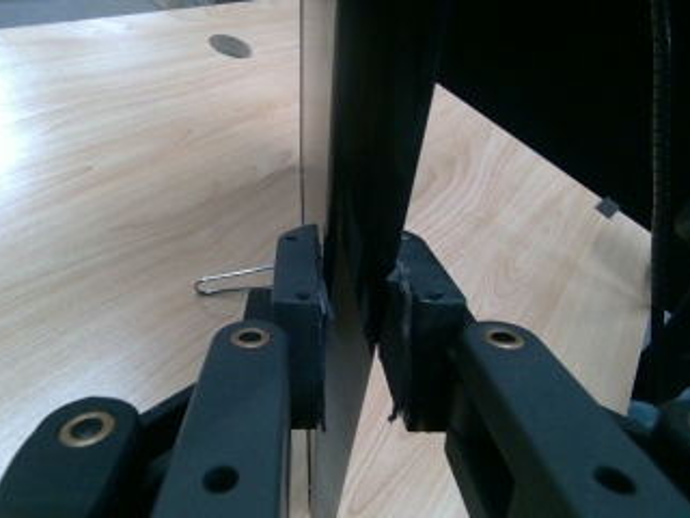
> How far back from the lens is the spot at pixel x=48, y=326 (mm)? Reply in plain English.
The spot at pixel x=48, y=326 appears at a camera distance of 242mm.
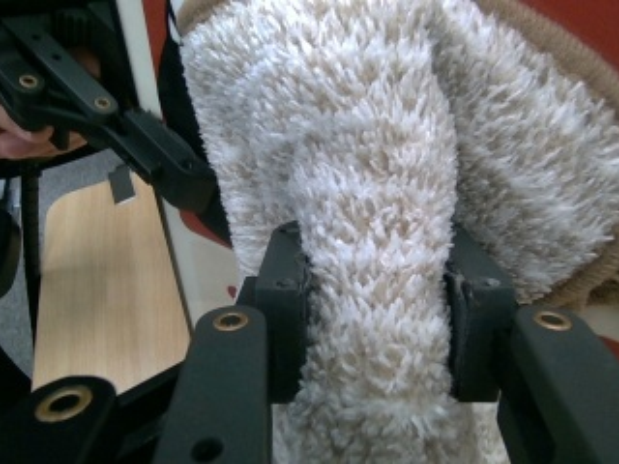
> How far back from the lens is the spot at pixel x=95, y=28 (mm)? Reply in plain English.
The spot at pixel x=95, y=28 appears at a camera distance of 174mm.
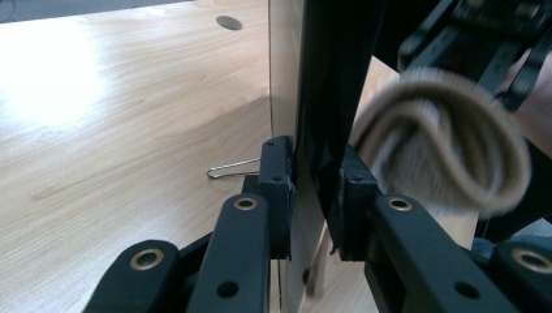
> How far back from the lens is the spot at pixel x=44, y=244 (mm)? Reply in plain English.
The spot at pixel x=44, y=244 appears at a camera distance of 215mm.
